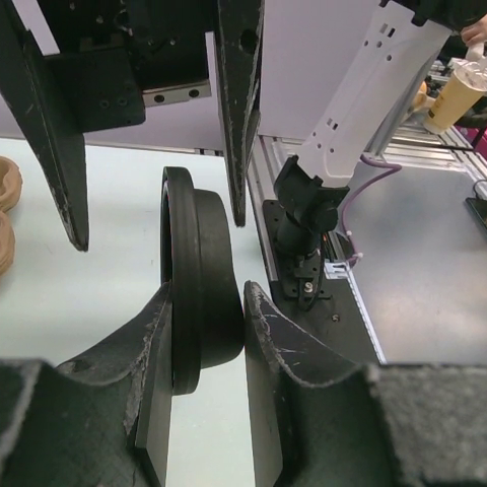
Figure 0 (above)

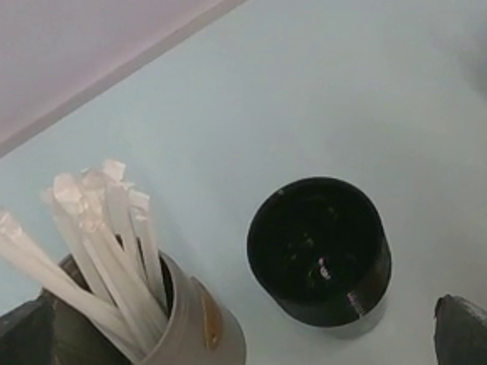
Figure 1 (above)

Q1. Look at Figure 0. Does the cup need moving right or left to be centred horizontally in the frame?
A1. left

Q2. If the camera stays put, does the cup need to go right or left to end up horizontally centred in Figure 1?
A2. left

